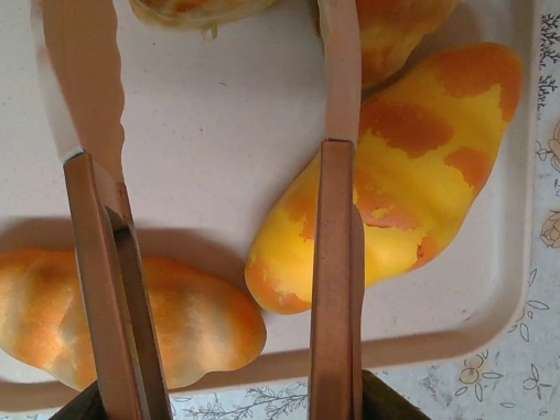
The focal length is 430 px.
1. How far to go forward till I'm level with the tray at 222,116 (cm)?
11.2 centimetres
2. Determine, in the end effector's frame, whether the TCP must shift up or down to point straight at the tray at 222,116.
up
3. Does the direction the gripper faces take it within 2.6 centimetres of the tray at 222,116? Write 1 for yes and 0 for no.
0
